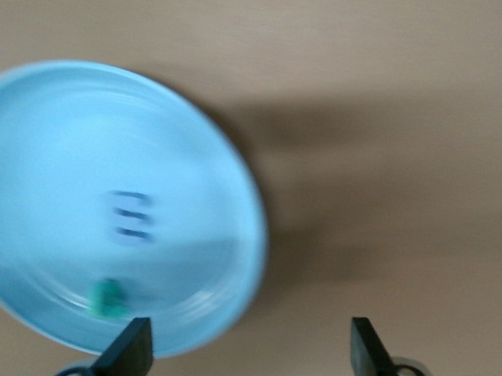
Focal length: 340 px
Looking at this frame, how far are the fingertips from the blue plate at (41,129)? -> About 16.8 centimetres.
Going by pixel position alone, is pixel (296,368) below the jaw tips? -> Yes.
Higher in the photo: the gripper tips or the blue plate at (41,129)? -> The blue plate at (41,129).
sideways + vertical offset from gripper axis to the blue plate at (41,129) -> 12.8 centimetres to the left / 9.7 centimetres up.
